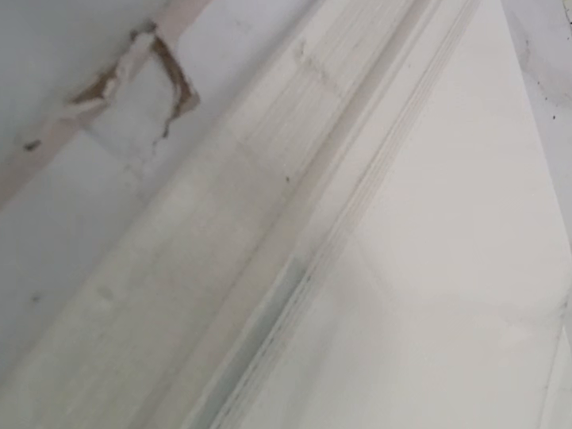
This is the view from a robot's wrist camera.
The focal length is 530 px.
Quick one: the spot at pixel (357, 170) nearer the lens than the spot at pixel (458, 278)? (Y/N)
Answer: Y
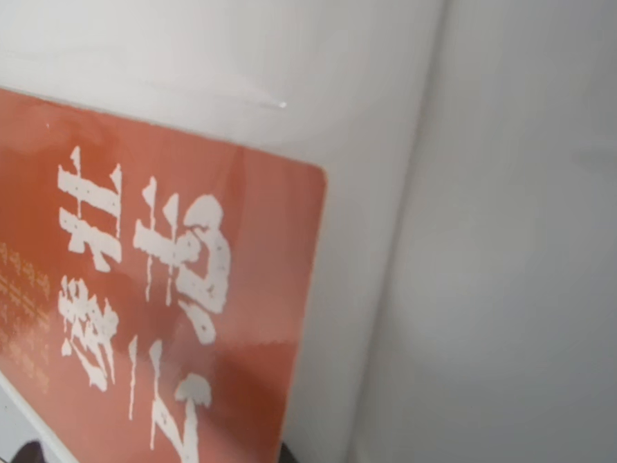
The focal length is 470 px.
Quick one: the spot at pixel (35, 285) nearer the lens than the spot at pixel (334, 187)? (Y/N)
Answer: N
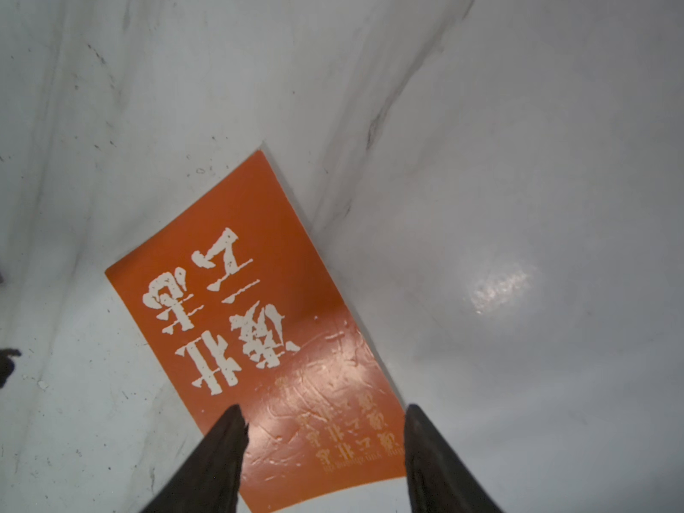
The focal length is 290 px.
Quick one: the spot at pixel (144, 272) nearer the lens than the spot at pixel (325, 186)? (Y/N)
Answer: N
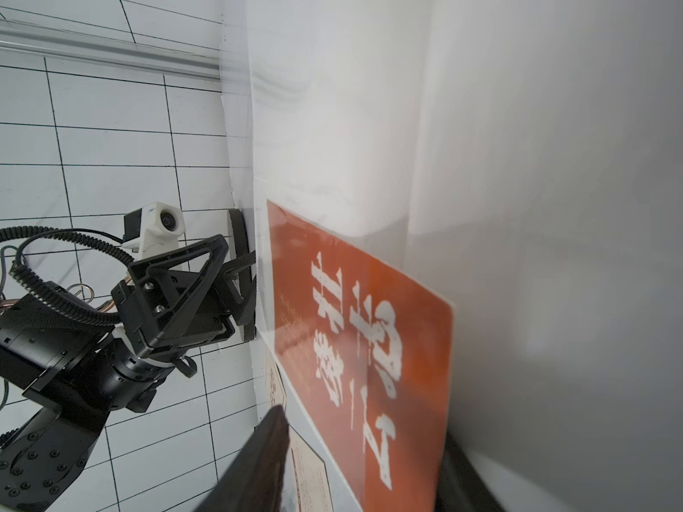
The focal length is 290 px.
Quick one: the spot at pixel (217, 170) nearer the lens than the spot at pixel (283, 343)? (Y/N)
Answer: N
